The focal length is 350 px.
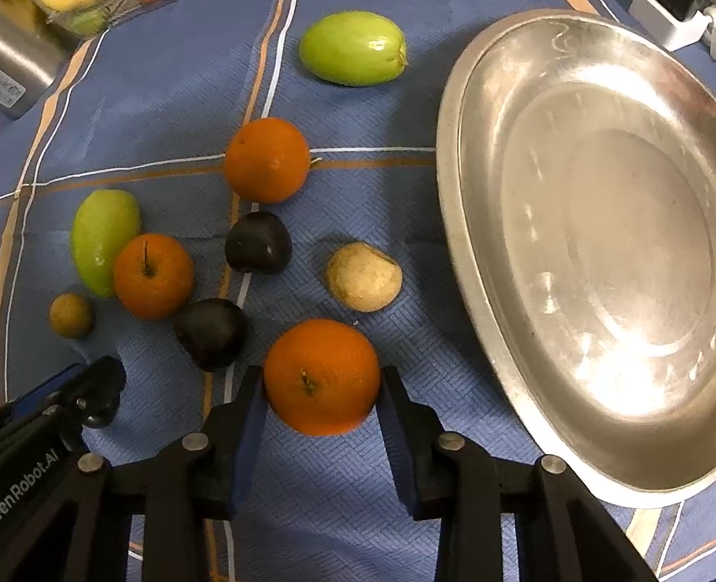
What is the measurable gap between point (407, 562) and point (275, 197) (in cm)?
15.8

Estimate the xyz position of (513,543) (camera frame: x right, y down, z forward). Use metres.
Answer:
(0.069, 0.105, 0.109)

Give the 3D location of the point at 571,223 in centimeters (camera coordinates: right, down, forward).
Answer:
(9.3, -2.8, 12.9)

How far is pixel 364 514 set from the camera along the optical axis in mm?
117

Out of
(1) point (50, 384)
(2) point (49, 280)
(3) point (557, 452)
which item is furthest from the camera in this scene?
(2) point (49, 280)

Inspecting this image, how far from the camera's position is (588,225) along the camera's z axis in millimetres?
129

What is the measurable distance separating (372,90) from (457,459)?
0.155 m

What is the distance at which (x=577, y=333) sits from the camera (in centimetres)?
12.2

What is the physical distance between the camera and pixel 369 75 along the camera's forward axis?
0.445 feet

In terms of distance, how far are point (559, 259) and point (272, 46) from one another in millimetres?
186

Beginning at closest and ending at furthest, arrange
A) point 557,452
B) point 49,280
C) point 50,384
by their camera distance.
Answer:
point 557,452
point 50,384
point 49,280

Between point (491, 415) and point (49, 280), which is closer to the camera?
point (491, 415)

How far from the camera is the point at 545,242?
0.129m

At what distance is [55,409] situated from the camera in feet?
0.261

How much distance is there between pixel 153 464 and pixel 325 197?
0.385 ft

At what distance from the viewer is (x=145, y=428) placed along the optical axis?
0.133m

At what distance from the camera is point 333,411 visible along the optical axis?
0.332ft

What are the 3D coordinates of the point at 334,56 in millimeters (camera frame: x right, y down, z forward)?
(-8, -103, 129)

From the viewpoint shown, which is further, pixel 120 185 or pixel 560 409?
pixel 120 185

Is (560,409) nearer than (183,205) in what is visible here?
Yes

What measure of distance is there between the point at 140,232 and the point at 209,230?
3.7cm

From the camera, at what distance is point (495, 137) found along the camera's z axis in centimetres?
12.9

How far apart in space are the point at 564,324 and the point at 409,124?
10.7 centimetres
